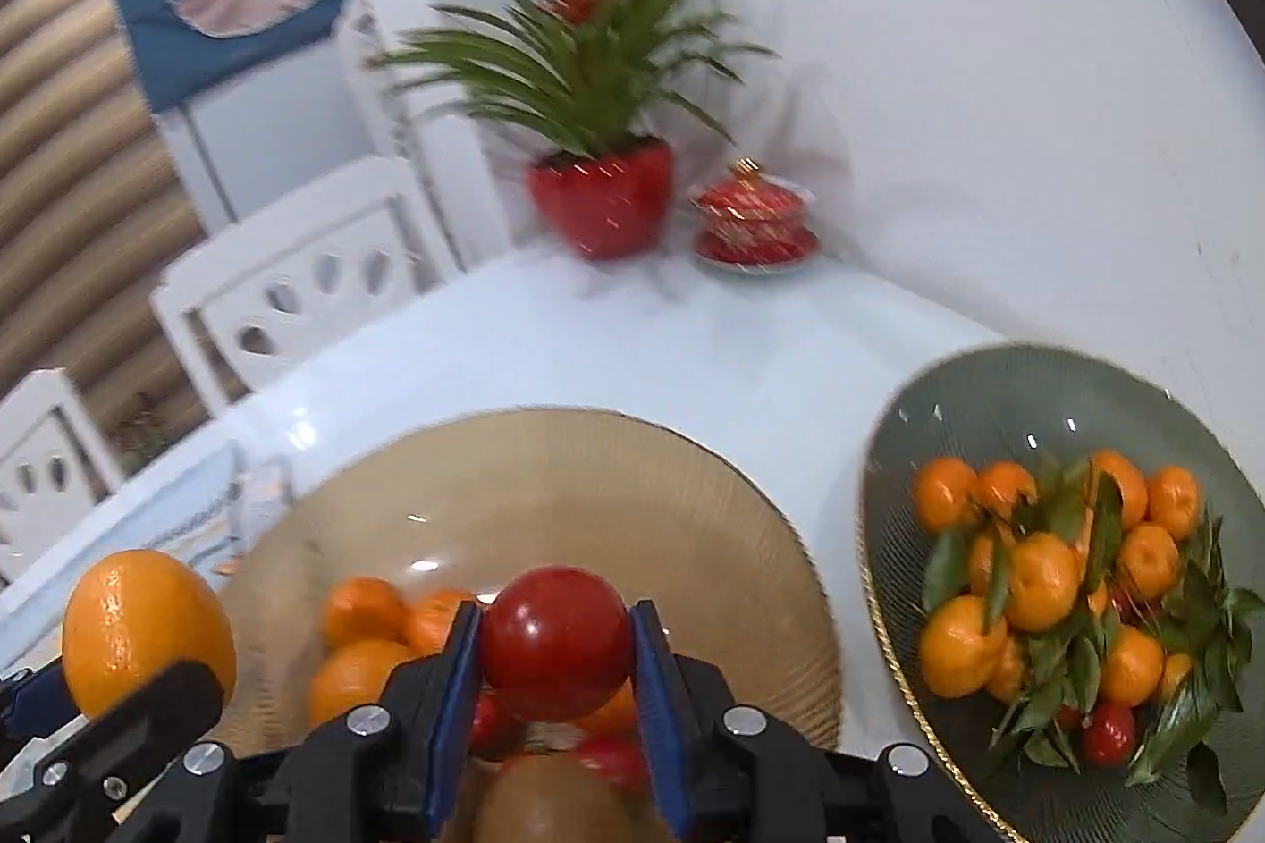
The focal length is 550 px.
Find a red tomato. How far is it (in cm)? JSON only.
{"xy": [554, 639], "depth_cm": 10.4}
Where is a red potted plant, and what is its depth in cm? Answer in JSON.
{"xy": [575, 66], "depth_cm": 38.1}
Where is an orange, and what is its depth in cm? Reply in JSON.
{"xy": [957, 651], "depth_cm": 15.2}
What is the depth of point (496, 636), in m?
0.108
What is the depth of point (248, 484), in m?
0.405
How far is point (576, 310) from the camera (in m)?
0.483
